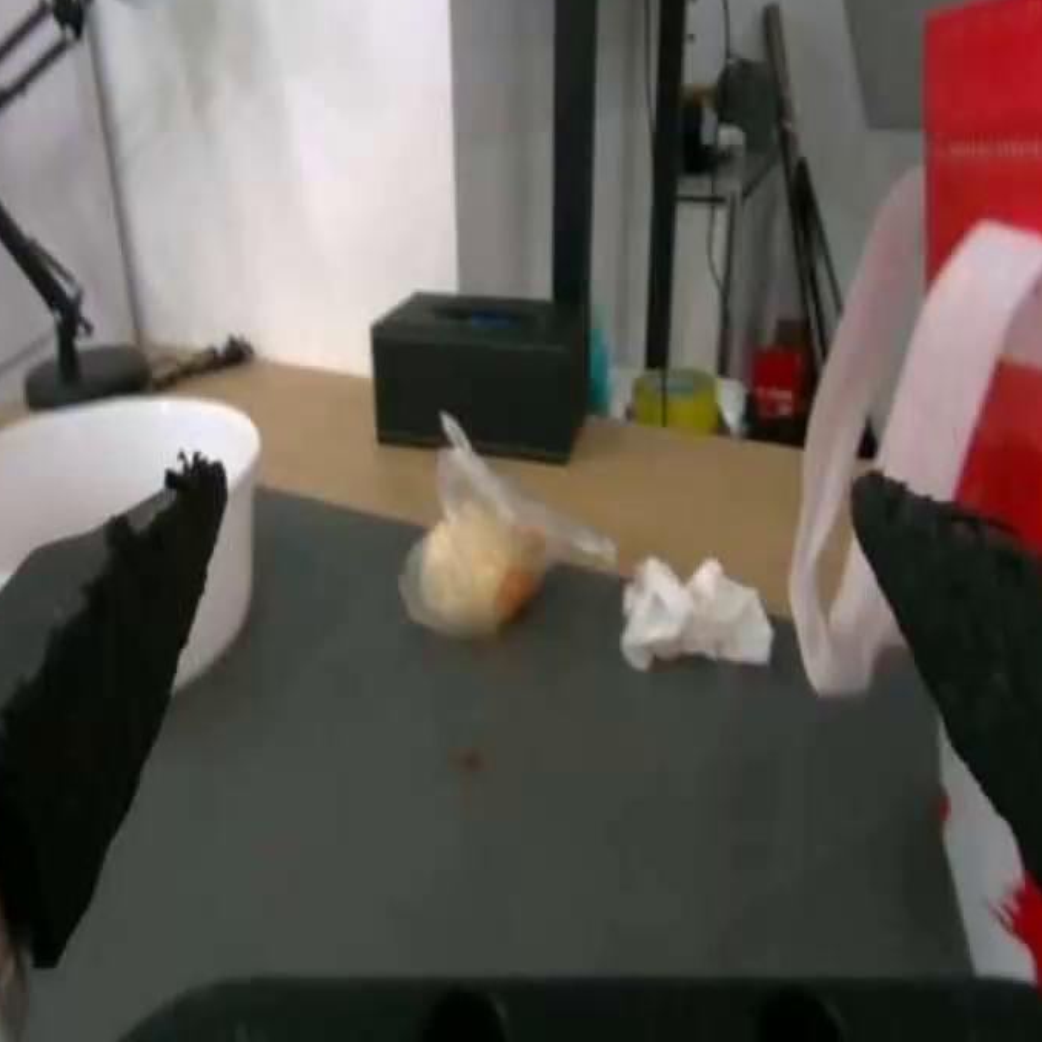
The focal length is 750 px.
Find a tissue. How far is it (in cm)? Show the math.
Position in the image: (696, 610)
Edges: (623, 613), (766, 613)
Span in pixels = 766 - 623 = 143 px
True span ≈ 9.2 cm
Distance = focal length · true span / span in pixels = 750 · 9.2 / 143 = 48.3 cm
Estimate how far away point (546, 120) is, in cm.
99.5
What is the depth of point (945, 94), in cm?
19.2
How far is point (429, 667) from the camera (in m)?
0.488
